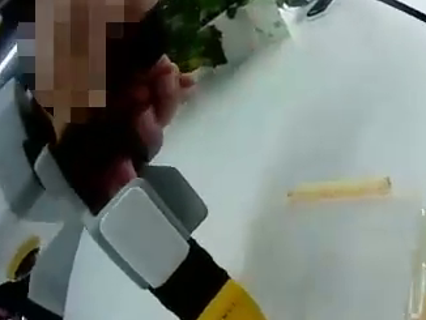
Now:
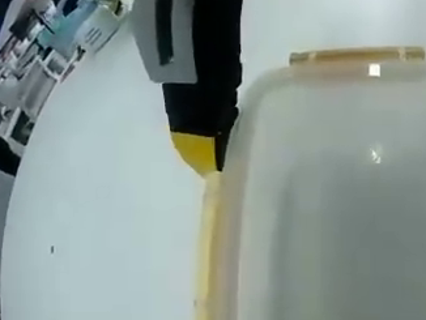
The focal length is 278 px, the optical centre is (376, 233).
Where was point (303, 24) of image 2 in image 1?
[333, 167]
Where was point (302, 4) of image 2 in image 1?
[335, 132]
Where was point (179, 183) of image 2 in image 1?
out of view
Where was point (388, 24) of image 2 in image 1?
[420, 174]
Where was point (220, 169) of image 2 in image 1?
moved
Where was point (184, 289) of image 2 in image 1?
out of view
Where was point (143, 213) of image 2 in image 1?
out of view
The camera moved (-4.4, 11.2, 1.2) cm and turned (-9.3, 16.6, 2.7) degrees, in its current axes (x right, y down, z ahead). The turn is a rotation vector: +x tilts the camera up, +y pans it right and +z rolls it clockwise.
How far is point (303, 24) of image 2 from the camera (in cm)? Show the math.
Same point in image 1: (333, 167)
Lens distortion: too large to triangulate
Estimated depth ≈ 21.6 cm
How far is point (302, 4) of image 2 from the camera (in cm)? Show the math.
Same point in image 1: (335, 132)
Lens distortion: too large to triangulate
Estimated depth ≈ 22.8 cm
